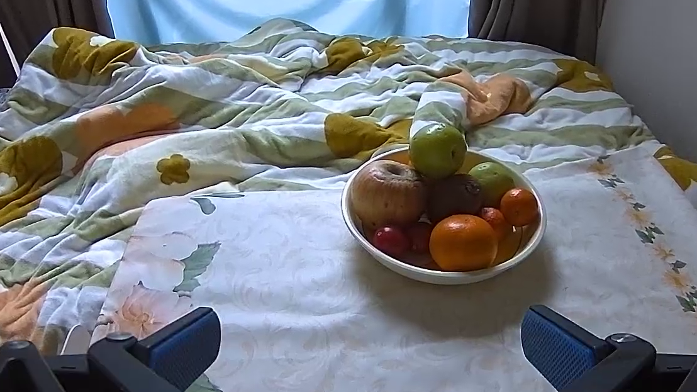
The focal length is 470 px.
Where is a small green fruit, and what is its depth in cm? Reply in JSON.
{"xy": [438, 149], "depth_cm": 41.7}
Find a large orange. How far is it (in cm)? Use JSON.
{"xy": [463, 240], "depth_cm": 37.7}
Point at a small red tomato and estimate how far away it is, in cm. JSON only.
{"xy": [389, 240], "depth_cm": 39.7}
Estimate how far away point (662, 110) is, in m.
1.088
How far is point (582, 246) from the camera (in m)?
0.437
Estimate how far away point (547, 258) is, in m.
0.425
